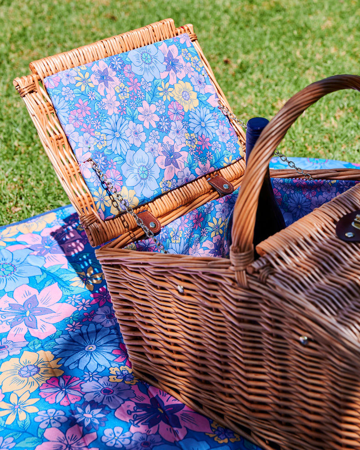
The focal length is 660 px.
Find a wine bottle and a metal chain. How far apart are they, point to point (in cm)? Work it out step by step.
Wine bottle: at (266, 196), depth ≈ 86.2 cm
Metal chain: at (123, 204), depth ≈ 88.5 cm
Difference in the image plane ≈ 18.8 cm
Depth difference = 88.5 - 86.2 = 2.3 cm
Distance = √(difference in the image plane² + depth difference²) = √(18.8² + 2.3²) = 18.9 cm
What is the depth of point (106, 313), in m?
0.974
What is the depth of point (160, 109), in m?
0.959
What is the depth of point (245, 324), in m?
0.710
